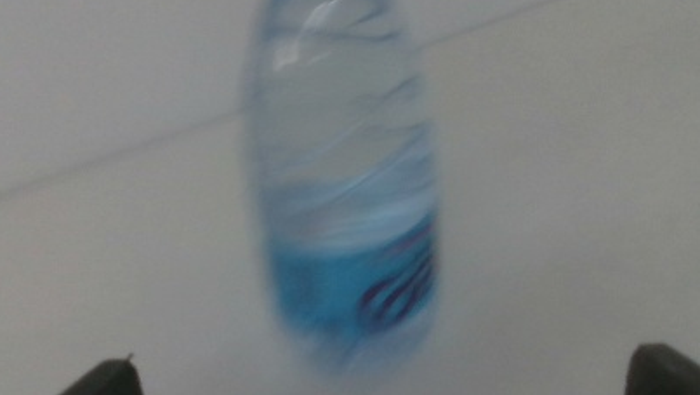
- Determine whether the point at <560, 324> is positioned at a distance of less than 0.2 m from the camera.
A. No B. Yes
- A. No
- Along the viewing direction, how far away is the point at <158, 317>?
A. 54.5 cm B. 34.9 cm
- B. 34.9 cm
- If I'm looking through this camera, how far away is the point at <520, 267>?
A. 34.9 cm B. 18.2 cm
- A. 34.9 cm
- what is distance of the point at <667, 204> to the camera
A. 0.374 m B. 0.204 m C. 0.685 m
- A. 0.374 m
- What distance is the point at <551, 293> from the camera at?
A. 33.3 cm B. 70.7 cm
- A. 33.3 cm
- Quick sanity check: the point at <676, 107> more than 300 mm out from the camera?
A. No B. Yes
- B. Yes
